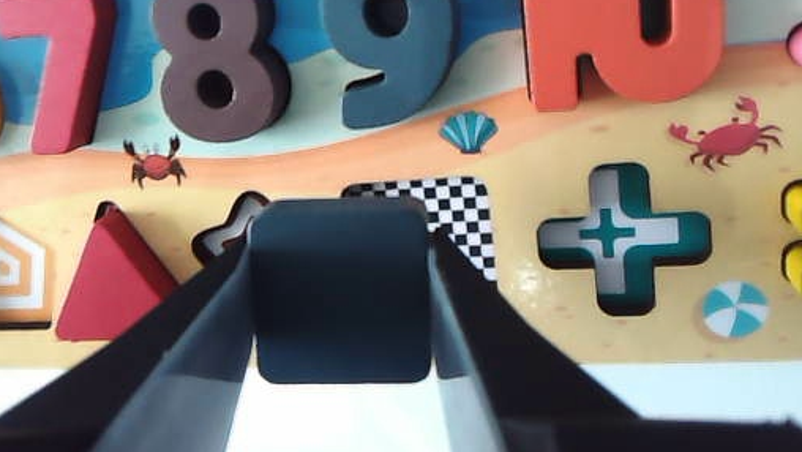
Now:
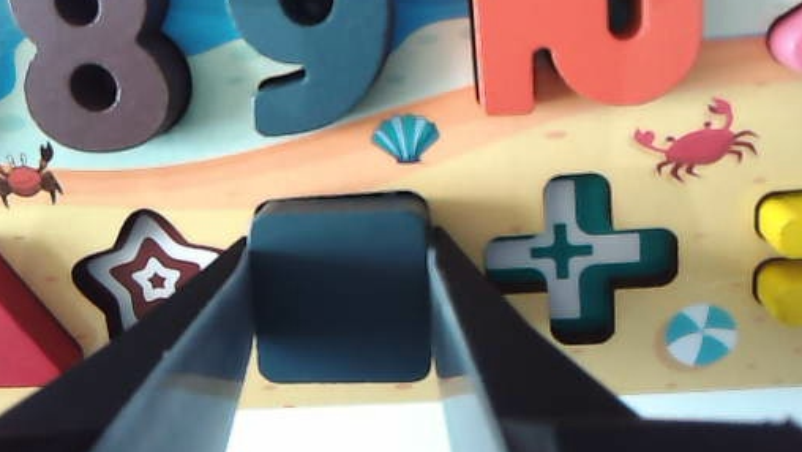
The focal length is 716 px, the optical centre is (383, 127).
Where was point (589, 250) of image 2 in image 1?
[632, 232]
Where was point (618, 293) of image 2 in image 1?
[657, 270]
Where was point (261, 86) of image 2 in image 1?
[348, 87]
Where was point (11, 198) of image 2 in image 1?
[145, 181]
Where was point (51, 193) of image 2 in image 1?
[177, 177]
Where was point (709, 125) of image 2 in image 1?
[737, 120]
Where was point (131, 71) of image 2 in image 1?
[245, 76]
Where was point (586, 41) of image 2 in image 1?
[622, 48]
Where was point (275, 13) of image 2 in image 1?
[360, 27]
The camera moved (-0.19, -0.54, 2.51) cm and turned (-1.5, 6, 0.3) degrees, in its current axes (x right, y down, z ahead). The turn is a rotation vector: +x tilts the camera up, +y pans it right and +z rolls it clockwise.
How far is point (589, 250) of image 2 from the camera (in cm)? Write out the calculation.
Same point in image 1: (632, 232)
Lens distortion: small
With the camera's turn undone = (632, 232) rotated by (1.5, -6, -0.3) degrees = (550, 209)
Shift in y = 209 − 250 = -41 px
Pixels from centre = 209 − 127 = 82 px
Depth = (focal length × move down − pixels from centre × move ahead) ÷ shift = (716 × (-0.54) − 82 × 2.51) ÷ (-41) = (-386.64 − 205.82) ÷ (-41) = -592.46 ÷ (-41) = 14.5 cm
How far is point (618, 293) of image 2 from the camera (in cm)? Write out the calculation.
Same point in image 1: (657, 270)
Lens distortion: small
With the camera's turn undone = (657, 270) rotated by (1.5, -6, -0.3) degrees = (574, 245)
Shift in y = 245 − 293 = -48 px
Pixels from centre = 245 − 127 = 118 px
Depth = (focal length × move down − pixels from centre × move ahead) ÷ shift = (716 × (-0.54) − 118 × 2.51) ÷ (-48) = (-386.64 − 296.18) ÷ (-48) = -682.82 ÷ (-48) = 14.2 cm
